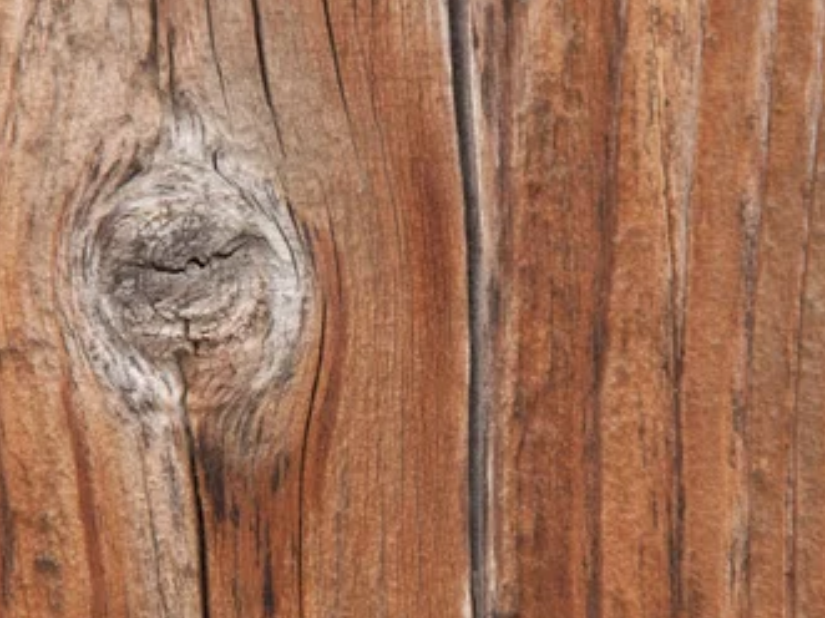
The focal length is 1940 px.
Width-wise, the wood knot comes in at 1.2 inches.
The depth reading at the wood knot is 9.9 inches.
